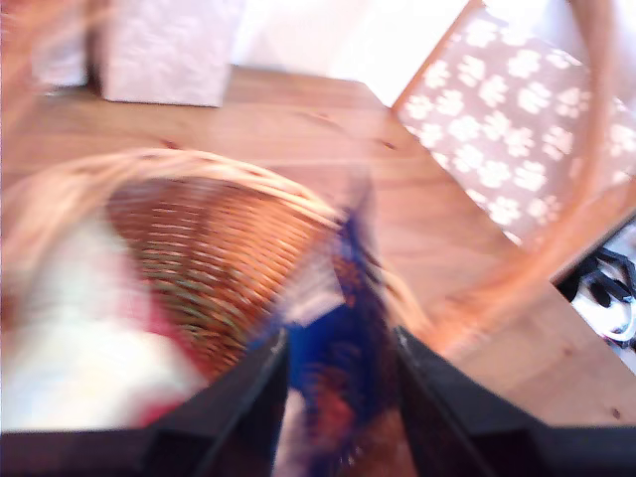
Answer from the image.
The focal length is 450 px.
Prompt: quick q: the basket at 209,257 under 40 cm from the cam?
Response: Yep

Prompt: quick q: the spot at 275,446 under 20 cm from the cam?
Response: Yep

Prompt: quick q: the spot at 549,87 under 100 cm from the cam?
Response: Yep

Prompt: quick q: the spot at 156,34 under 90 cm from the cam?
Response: Yep

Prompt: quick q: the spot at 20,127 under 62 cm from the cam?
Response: Yep

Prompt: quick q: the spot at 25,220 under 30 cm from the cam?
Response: Yep

